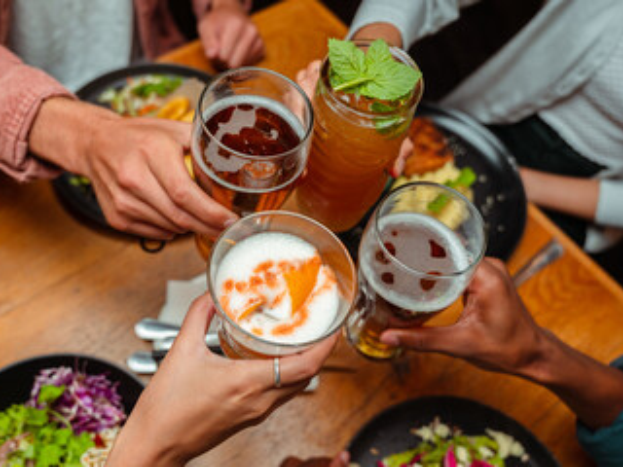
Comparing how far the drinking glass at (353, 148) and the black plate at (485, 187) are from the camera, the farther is the black plate.
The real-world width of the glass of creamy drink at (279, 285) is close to 8.9 centimeters.
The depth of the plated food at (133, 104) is 68.7 centimeters.
